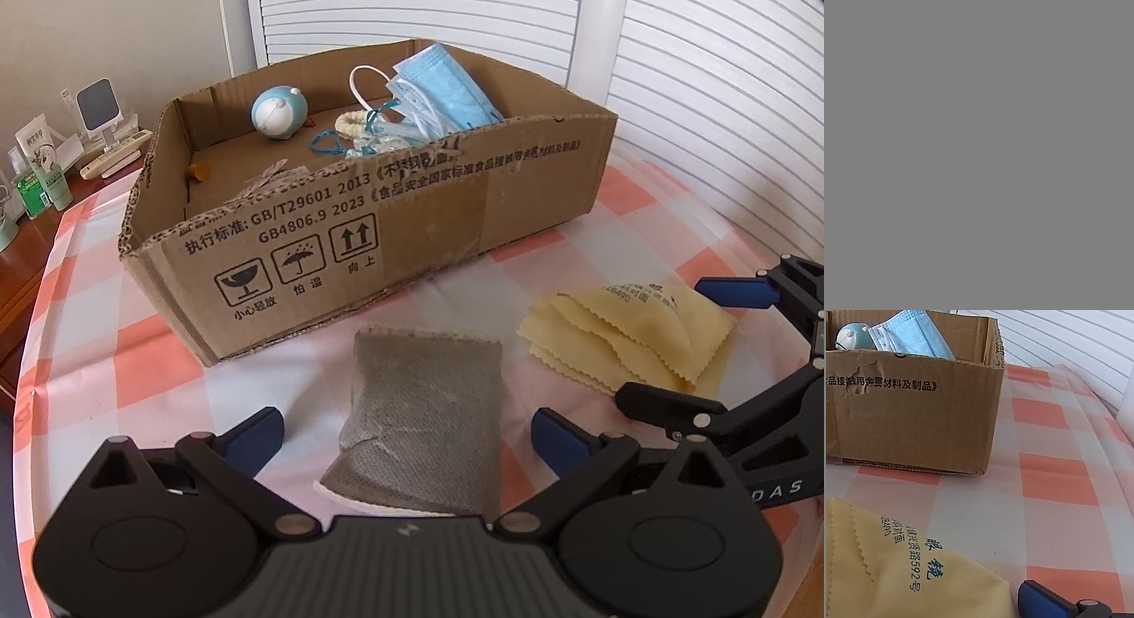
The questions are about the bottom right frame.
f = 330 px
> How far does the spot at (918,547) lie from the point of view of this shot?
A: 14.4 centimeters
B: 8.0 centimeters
A
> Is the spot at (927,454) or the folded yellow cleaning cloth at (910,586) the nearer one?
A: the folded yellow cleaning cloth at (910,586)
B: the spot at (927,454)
A
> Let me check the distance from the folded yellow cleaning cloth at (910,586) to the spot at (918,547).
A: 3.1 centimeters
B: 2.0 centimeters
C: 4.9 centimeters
B
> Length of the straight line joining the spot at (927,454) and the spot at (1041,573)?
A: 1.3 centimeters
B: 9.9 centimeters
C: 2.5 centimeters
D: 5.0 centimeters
B
